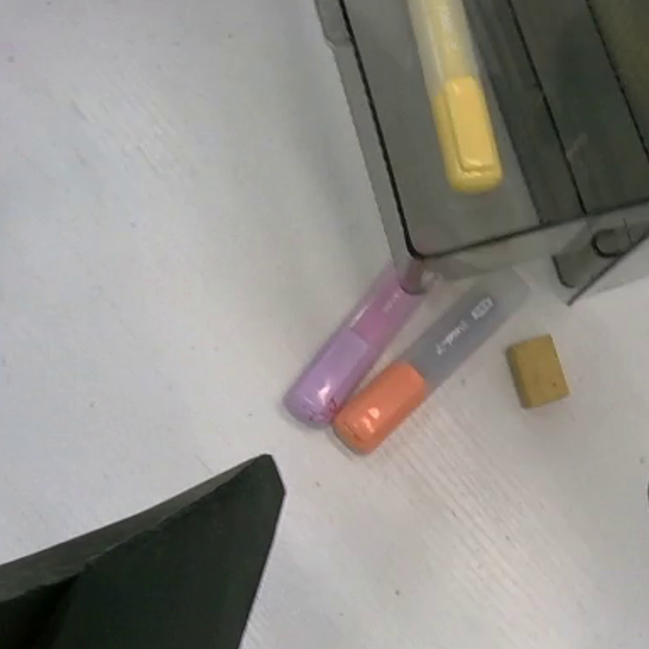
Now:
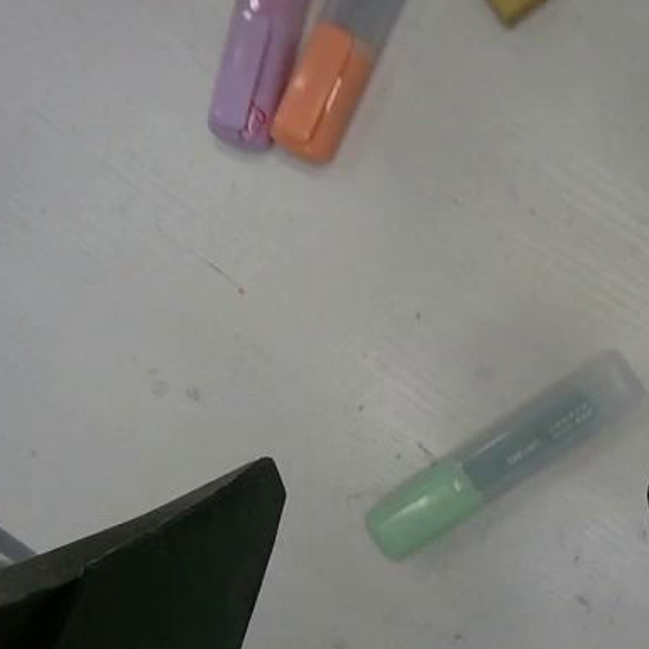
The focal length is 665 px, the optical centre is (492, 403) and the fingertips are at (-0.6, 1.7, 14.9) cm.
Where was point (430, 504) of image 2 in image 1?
out of view
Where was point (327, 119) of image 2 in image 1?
[379, 421]
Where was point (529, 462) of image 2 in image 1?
out of view
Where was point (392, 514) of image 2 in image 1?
out of view
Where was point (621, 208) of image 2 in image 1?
[568, 555]
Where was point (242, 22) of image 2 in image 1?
[341, 335]
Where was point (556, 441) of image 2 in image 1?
out of view
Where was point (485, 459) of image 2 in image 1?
out of view
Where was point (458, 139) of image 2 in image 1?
[468, 468]
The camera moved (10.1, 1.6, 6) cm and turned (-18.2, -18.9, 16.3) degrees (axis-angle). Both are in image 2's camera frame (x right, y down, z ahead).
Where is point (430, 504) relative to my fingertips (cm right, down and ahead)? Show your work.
In image 1: out of view, so can't triangulate
Depth by eye ~ 25.3 cm
Right of the camera = (x - centre x) * depth / focal length = (430 - 492) * 25.3 / 665 = -2.4 cm
Down from the camera = (y - centre y) * depth / focal length = (504 - 403) * 25.3 / 665 = 3.8 cm
Offset = (right, down, depth) - fingertips = (-2.4, 3.8, 25.3) - (-0.6, 1.7, 14.9) = (-1.8, 2.1, 10.4) cm
Between the fingers? no
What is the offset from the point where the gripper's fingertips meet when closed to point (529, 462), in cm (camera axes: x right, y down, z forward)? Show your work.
In image 1: out of view, so can't triangulate
Depth by eye ~ 24.7 cm
Right of the camera = (x - centre x) * depth / focal length = (529 - 492) * 24.7 / 665 = 1.4 cm
Down from the camera = (y - centre y) * depth / focal length = (462 - 403) * 24.7 / 665 = 2.2 cm
Offset = (right, down, depth) - fingertips = (1.4, 2.2, 24.7) - (-0.6, 1.7, 14.9) = (2.0, 0.5, 9.8) cm
Between the fingers? no
